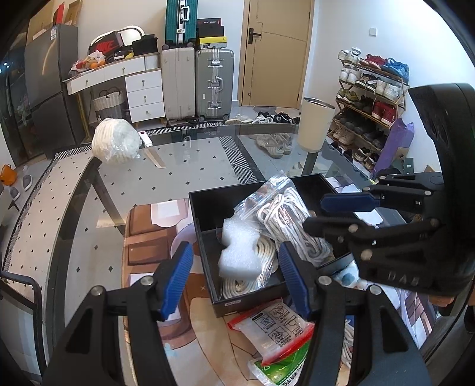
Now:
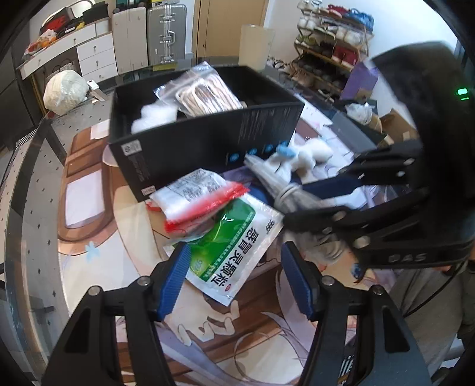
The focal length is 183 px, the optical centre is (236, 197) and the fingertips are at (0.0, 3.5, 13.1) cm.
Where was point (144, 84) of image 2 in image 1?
[222, 193]
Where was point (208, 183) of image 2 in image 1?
[295, 331]
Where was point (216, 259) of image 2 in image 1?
[290, 371]
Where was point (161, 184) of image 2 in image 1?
[243, 309]
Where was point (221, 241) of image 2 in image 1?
[296, 361]
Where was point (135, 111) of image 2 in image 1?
[212, 221]
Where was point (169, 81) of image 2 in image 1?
[250, 196]
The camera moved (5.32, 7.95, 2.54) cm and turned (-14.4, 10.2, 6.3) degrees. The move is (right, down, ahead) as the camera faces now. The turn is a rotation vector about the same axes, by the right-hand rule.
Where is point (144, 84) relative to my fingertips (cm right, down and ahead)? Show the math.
Match in image 1: (222, 193)
Lens distortion: too large to triangulate
Depth ≈ 16.1 cm
Right of the camera ≈ -10.5 cm
Down from the camera ≈ -13.0 cm
From the fingertips = (right, down, depth) - fingertips = (-10.5, -13.0, 16.1) - (0.0, 3.5, 13.1) = (-10.5, -16.5, 3.0) cm
Between the fingers? no
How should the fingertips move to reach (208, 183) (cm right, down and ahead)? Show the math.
Match in image 1: (295, 331)
Lens distortion: too large to triangulate
Depth ≈ 12.5 cm
Right of the camera = (x - centre x) × depth / focal length = (208 - 236) × 12.5 / 183 = -1.9 cm
Down from the camera = (y - centre y) × depth / focal length = (183 - 197) × 12.5 / 183 = -1.0 cm
From the fingertips = (right, down, depth) - fingertips = (-1.9, -1.0, 12.5) - (0.0, 3.5, 13.1) = (-1.9, -4.5, -0.6) cm
Between the fingers? no
